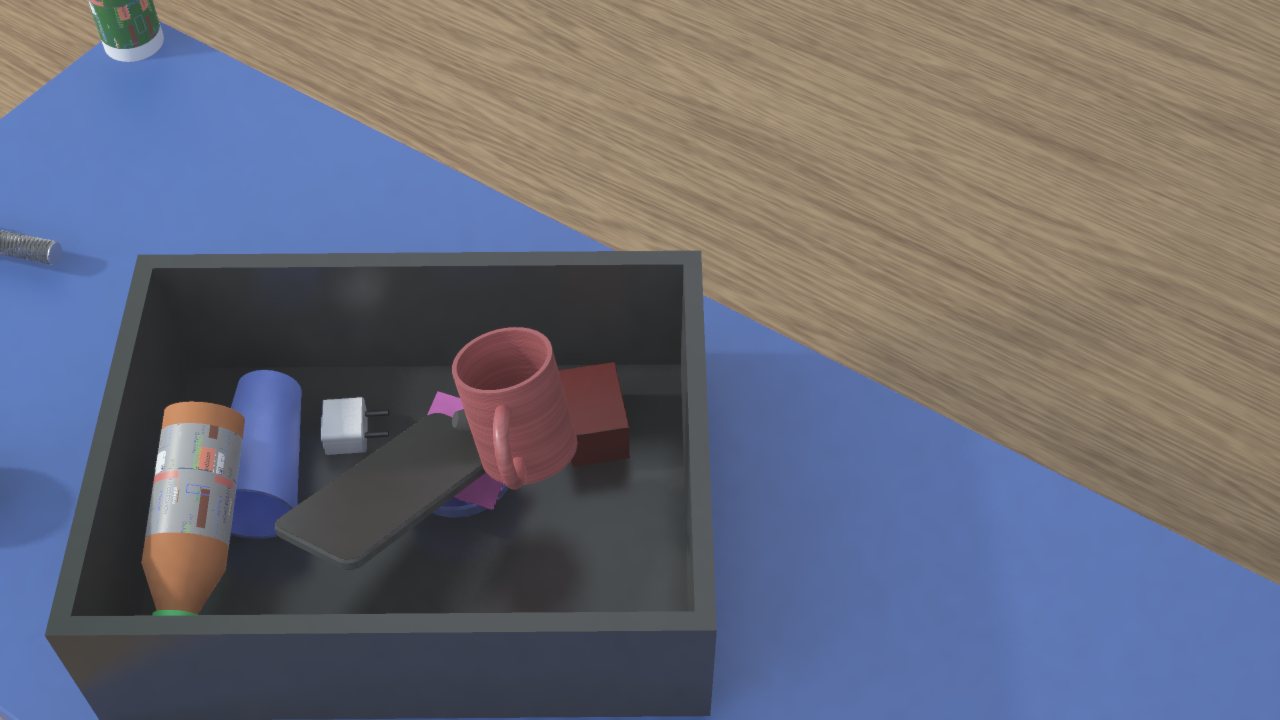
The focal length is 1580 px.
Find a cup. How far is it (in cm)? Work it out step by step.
Position in the image: (266, 452)
Edges: (265, 537), (266, 370)
Apparent size = sqrt((266 - 265)**2 + (537 - 370)**2) = 167 px
Real size ~ 11.9 cm
Distance = focal length * real size / apparent size = 1580 * 11.9 / 167 = 112.6 cm
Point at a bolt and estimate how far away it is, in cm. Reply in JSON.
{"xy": [30, 247], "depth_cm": 125.1}
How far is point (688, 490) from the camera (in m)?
1.048
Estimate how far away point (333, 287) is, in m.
1.133
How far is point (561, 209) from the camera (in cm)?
223.2
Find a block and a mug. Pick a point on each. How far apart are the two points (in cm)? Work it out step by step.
Block: at (597, 413), depth ~ 113.2 cm
Mug: at (519, 411), depth ~ 99.8 cm
Gap in the image plane ~ 4.6 cm
Depth gap = 113.2 - 99.8 = 13.4 cm
Distance = sqrt(gap in the image plane**2 + depth gap**2) = sqrt(4.6**2 + 13.4**2) = 14.2 cm
